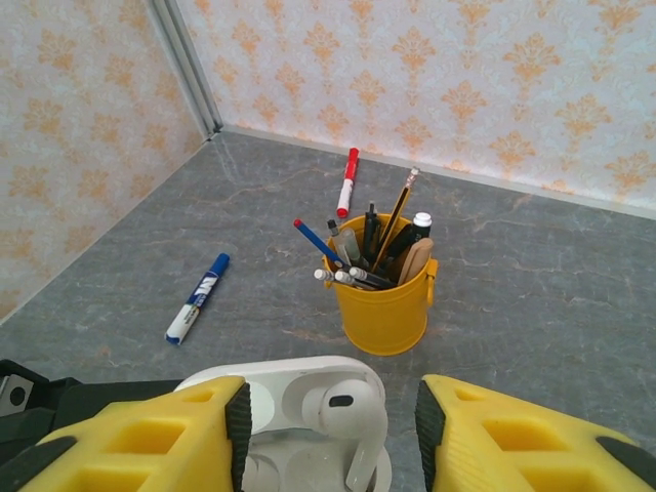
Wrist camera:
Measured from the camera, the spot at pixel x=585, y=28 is 414 millimetres away.
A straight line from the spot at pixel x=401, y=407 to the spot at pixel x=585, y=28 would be 430 millimetres long.
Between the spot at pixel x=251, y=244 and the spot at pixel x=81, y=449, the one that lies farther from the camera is the spot at pixel x=251, y=244.
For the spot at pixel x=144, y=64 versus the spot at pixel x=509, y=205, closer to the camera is the spot at pixel x=509, y=205.
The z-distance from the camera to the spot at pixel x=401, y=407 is 376 millimetres.
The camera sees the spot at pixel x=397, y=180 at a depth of 596 millimetres.
